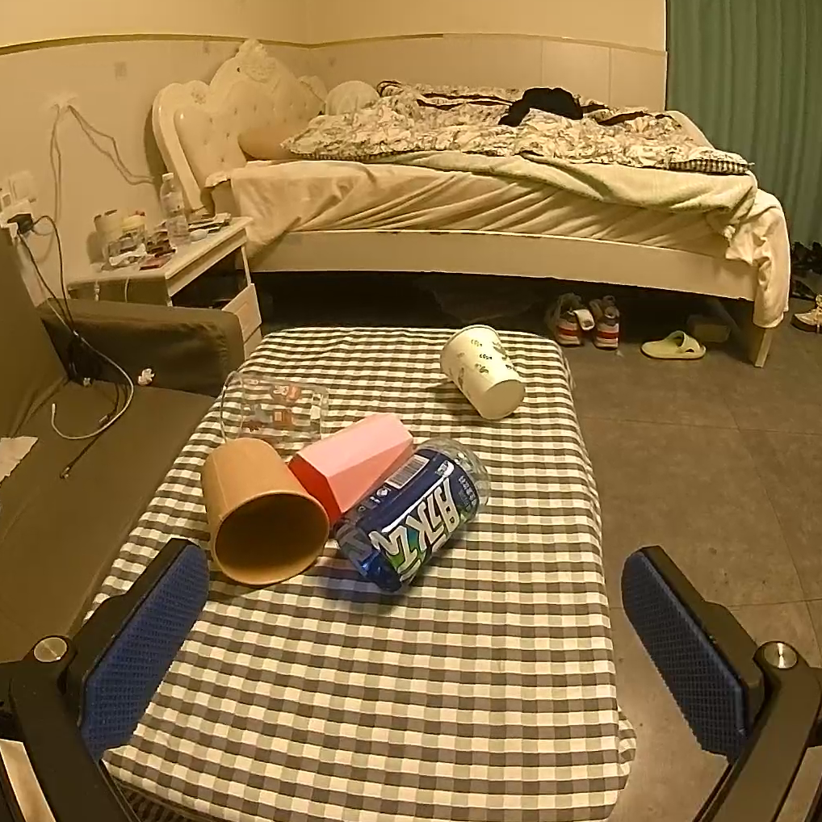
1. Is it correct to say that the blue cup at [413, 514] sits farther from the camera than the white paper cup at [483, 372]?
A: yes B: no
B: no
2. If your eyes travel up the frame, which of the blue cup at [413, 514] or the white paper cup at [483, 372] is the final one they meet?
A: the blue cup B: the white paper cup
B: the white paper cup
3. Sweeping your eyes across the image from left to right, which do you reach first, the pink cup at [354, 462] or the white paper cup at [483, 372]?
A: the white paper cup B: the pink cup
B: the pink cup
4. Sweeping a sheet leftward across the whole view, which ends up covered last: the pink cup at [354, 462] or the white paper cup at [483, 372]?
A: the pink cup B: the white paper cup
A: the pink cup
